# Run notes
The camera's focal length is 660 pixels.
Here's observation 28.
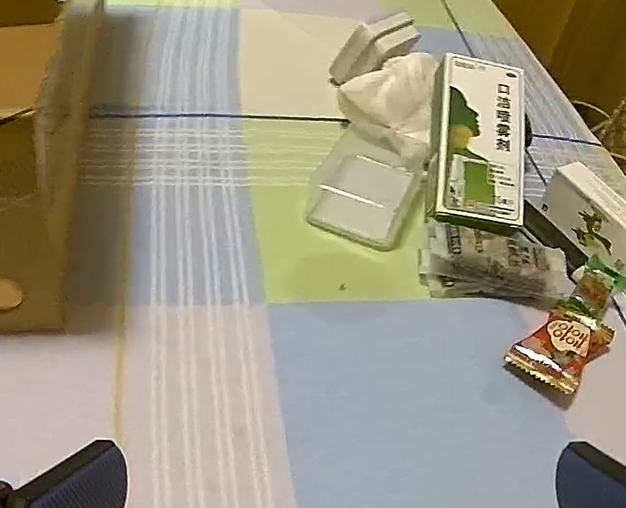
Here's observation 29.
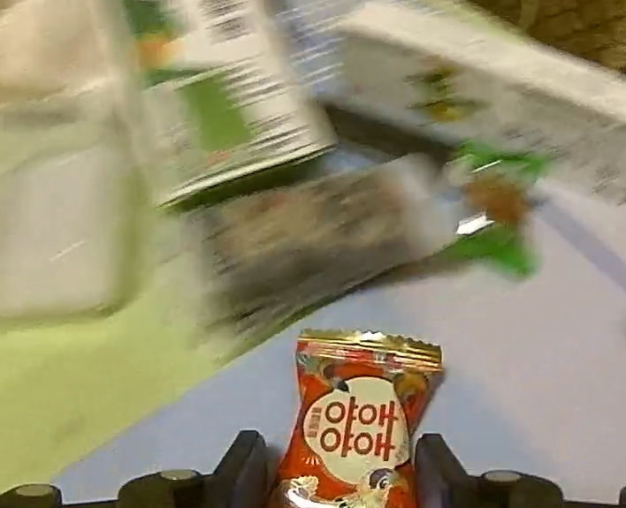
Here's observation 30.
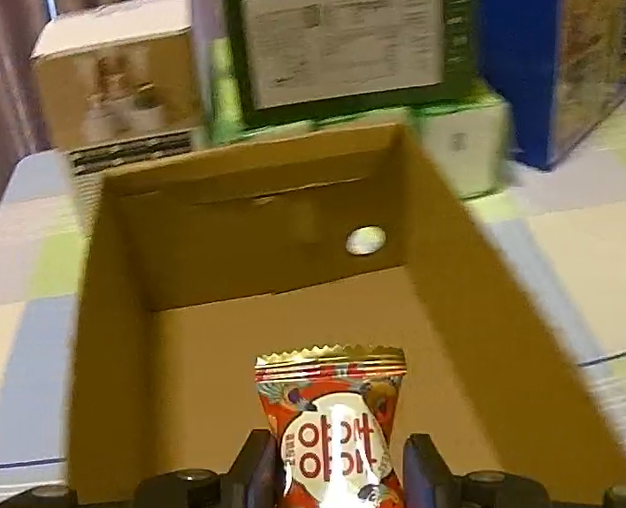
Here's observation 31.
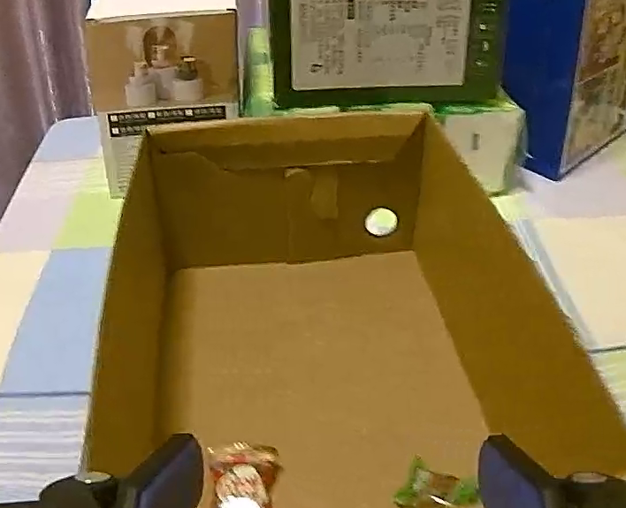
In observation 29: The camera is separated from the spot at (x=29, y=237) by 8.8 in.
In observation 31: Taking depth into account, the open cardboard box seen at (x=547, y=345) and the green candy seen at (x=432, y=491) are 4.4 in apart.
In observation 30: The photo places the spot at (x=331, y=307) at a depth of 19.3 in.
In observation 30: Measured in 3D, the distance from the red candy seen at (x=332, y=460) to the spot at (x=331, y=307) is 13.6 in.
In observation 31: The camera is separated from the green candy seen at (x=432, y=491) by 13.8 in.
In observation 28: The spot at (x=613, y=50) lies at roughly 40.6 in from the camera.
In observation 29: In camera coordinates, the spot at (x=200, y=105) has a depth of 8.2 in.
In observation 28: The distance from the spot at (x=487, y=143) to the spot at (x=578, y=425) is 7.2 in.
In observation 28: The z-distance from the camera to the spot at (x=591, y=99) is 43.3 in.
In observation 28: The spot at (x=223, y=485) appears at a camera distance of 10.6 in.
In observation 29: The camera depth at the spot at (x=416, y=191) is 8.2 in.
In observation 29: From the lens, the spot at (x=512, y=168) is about 9.1 in away.
